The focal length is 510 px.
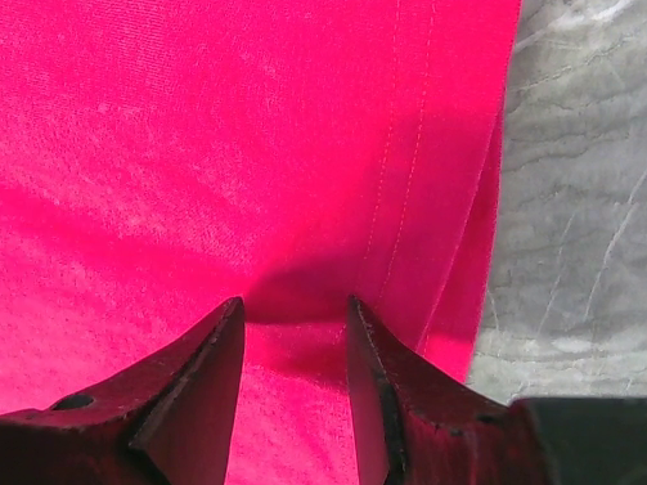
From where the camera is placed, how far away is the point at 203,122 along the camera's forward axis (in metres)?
0.12

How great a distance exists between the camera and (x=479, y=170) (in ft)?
0.37

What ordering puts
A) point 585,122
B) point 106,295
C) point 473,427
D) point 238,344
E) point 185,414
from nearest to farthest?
1. point 473,427
2. point 185,414
3. point 585,122
4. point 238,344
5. point 106,295

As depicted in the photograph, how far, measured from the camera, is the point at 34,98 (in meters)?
0.12

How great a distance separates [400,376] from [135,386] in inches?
1.77

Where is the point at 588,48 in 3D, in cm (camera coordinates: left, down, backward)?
(-5.7, -4.1, -10.9)

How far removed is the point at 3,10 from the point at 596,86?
135mm

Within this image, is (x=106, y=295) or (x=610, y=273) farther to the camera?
(x=106, y=295)

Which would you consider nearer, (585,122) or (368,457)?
(368,457)

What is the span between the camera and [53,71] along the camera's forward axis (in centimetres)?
11.8

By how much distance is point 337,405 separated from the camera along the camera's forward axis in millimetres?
167

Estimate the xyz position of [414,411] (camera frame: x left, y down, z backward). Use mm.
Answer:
(-12, 23, -69)

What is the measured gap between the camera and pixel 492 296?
14.4 centimetres

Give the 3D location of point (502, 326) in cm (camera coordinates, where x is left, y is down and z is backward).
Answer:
(-5.2, 2.4, -14.8)

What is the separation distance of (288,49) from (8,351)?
0.17 metres

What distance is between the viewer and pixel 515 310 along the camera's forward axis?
145mm

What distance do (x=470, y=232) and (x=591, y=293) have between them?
42mm

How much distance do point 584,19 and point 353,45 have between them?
0.161 feet

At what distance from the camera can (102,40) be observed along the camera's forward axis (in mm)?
113

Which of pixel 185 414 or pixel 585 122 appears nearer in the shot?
pixel 185 414

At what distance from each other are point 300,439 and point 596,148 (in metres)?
0.14

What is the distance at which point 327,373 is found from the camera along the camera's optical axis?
15.9cm

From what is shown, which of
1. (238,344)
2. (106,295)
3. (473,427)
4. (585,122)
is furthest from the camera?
(106,295)
